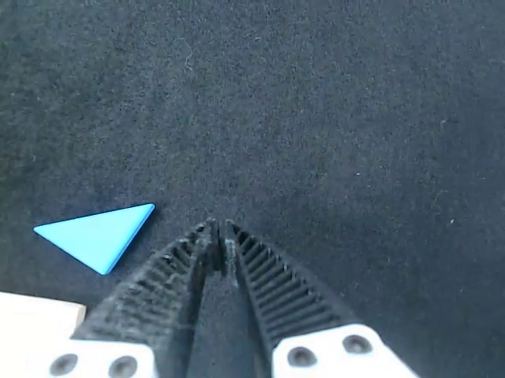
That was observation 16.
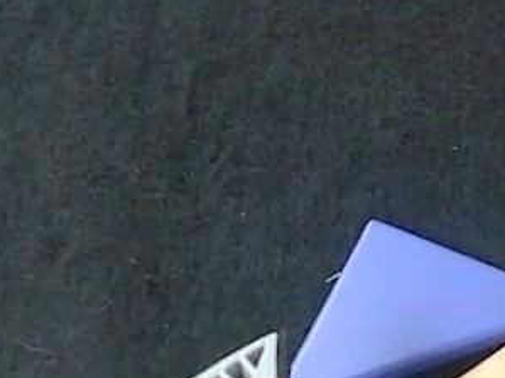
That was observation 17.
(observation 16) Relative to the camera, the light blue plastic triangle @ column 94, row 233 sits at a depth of 14 cm.
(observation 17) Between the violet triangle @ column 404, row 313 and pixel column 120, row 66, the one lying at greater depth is pixel column 120, row 66.
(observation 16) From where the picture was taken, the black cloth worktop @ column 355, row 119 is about 17 cm away.
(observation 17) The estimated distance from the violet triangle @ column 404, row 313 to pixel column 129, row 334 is 7 cm.
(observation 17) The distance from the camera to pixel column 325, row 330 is 16 cm.
